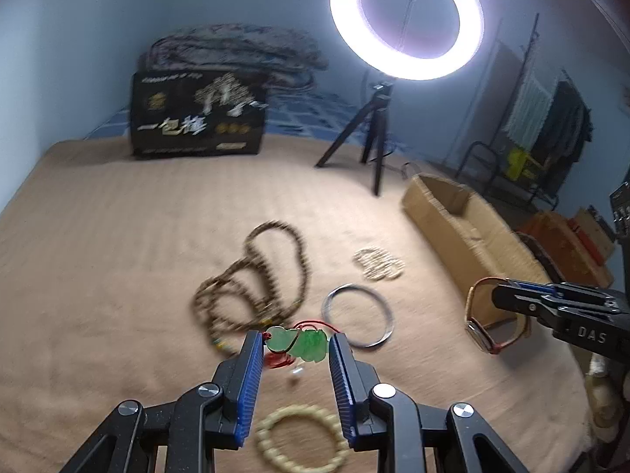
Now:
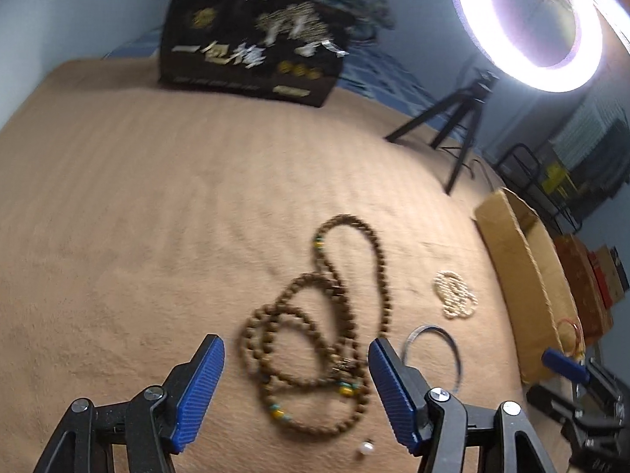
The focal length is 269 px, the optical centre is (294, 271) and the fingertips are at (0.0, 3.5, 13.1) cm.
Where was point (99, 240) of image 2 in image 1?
[102, 258]
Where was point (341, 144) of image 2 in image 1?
[272, 177]
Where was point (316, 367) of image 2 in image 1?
[249, 316]
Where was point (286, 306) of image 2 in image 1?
[225, 280]
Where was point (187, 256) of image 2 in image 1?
[160, 260]
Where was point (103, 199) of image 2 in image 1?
[103, 234]
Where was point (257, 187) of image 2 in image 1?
[207, 215]
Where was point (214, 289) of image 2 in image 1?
[178, 276]
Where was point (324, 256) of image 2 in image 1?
[254, 249]
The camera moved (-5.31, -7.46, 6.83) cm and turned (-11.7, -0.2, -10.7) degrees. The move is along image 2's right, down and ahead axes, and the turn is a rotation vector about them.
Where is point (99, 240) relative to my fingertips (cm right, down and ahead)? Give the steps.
In image 1: (102, 258)
Lens distortion: too large to triangulate
Depth by eye ~ 14.9 cm
Right of the camera ~ -13.4 cm
Down from the camera ~ -2.2 cm
From the fingertips = (right, down, depth) - fingertips = (-13.4, -2.2, 14.9) - (0.0, 3.5, 13.1) = (-13.4, -5.7, 1.8) cm
Would the fingertips close on that exact spot? no
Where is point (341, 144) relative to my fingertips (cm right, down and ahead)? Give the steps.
In image 1: (272, 177)
Lens distortion: too large to triangulate
Depth by eye ~ 29.2 cm
Right of the camera ~ 5.7 cm
Down from the camera ~ -15.1 cm
From the fingertips = (right, down, depth) - fingertips = (5.7, -15.1, 29.2) - (0.0, 3.5, 13.1) = (5.7, -18.6, 16.1) cm
Would the fingertips close on that exact spot? no
